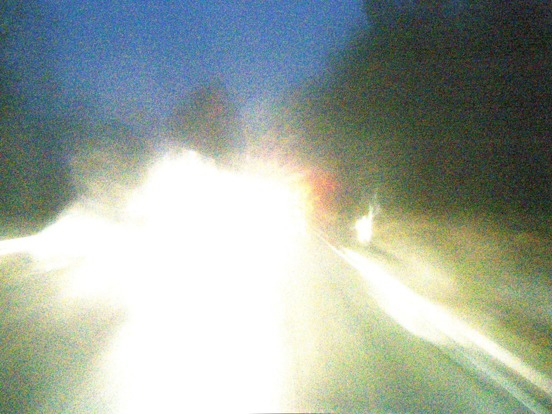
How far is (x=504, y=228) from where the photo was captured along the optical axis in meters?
17.1

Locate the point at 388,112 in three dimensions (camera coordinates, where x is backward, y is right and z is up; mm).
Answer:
(-35153, 7145, 5718)

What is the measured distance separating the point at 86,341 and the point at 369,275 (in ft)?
23.4

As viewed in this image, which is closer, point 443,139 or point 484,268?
point 484,268

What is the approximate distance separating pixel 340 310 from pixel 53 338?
12.0 feet

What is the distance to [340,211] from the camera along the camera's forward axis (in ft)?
63.3

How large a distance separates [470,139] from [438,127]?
71.2 inches

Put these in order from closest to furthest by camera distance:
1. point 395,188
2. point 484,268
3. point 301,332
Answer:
point 301,332 < point 484,268 < point 395,188

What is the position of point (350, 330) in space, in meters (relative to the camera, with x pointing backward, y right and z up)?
(-6.59, 0.88, -1.39)

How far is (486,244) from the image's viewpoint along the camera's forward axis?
52.3 ft

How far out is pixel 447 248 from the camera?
16.0 m

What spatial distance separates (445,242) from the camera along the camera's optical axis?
1719cm

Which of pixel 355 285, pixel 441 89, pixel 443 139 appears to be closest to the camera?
pixel 355 285

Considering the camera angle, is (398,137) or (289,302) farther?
(398,137)

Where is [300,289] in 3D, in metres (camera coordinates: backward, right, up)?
(-9.49, 0.42, -1.35)

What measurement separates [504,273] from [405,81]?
54.3 ft

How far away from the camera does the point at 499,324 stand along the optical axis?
628 centimetres

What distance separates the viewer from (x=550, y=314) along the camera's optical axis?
7.73 m

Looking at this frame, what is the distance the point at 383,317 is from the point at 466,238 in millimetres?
11007

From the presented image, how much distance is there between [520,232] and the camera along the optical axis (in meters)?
15.8

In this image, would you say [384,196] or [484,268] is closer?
[484,268]

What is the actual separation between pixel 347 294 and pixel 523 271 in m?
4.52

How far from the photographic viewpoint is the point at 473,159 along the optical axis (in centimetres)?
2310
